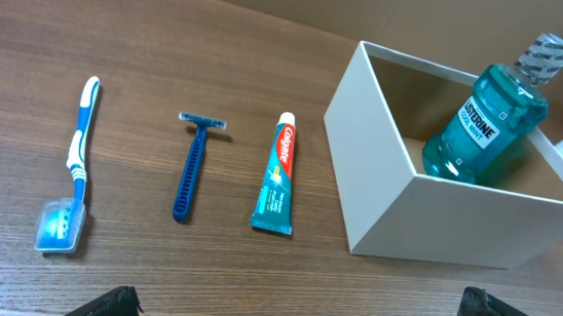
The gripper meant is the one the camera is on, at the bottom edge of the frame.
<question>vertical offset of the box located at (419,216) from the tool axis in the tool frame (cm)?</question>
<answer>Down: 6 cm</answer>
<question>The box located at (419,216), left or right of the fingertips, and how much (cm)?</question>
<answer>Right: 9 cm</answer>
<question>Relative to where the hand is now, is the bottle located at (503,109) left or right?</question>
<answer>Right</answer>
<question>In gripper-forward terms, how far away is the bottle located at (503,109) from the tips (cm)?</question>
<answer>24 cm</answer>
